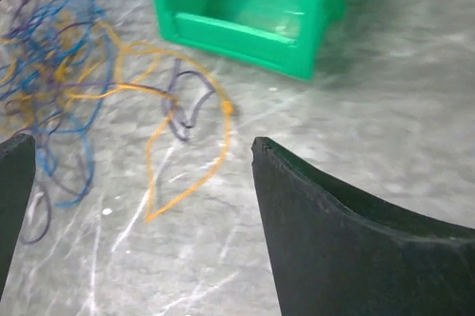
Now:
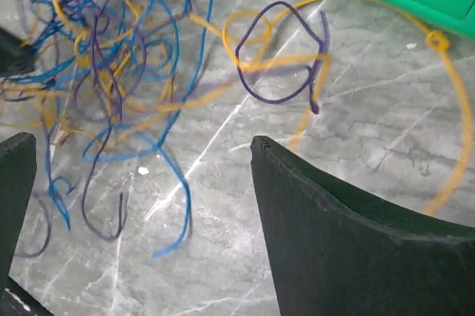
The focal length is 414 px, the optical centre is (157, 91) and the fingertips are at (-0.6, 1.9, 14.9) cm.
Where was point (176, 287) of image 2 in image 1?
[142, 301]
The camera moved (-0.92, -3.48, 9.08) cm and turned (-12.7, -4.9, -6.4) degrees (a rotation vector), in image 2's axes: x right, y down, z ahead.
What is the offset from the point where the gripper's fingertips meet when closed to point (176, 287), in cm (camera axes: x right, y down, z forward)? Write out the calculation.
Same point in image 1: (142, 301)
Lens distortion: small
Corrected for the turn = (142, 301) rotated by (12.7, 4.9, 6.4) degrees = (161, 195)
Disparity in y = 195 - 287 = -92 px
Pixels from centre = 195 - 91 = 104 px
Depth = (focal length * move down - pixels from centre * move ahead) / disparity = (414 * (-3.48) - 104 * 9.08) / (-92) = (-1440.72 - 944.32) / (-92) = -2385.04 / (-92) = 25.9 cm
Right of the camera = (x - centre x) * depth / focal length = (176 - 157) * 25.9 / 414 = 1.2 cm
Down from the camera = (y - centre y) * depth / focal length = (287 - 91) * 25.9 / 414 = 12.3 cm
Offset = (right, down, depth) - fingertips = (1.2, 12.3, 25.9) - (-0.6, 1.9, 14.9) = (1.8, 10.4, 11.0) cm
Between the fingers? no
